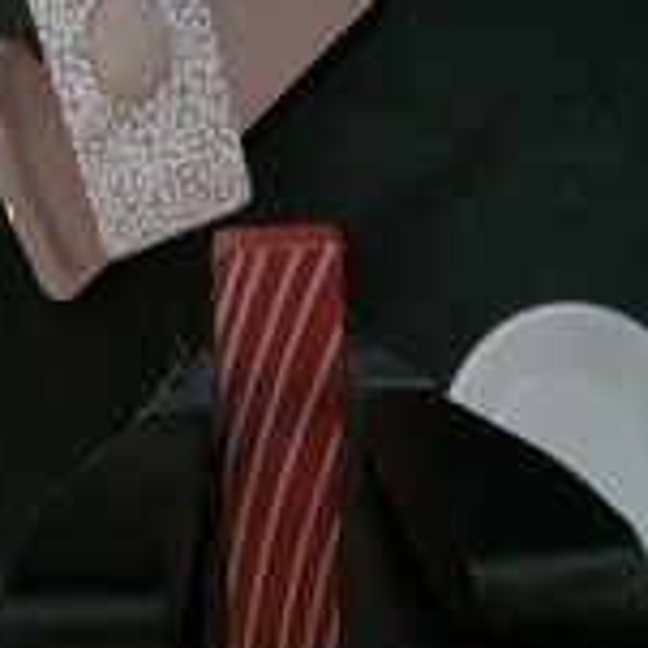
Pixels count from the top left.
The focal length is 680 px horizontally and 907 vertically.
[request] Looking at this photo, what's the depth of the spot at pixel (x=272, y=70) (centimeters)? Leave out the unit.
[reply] 36.7
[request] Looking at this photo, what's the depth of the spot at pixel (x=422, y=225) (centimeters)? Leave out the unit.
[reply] 32.6
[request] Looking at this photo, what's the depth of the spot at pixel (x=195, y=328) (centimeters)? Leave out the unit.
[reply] 34.3
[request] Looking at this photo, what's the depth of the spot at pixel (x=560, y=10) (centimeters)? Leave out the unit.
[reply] 33.6
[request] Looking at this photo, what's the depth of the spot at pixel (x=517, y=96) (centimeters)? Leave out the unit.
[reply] 33.0
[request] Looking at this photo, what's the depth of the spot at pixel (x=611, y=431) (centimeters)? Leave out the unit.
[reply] 28.0
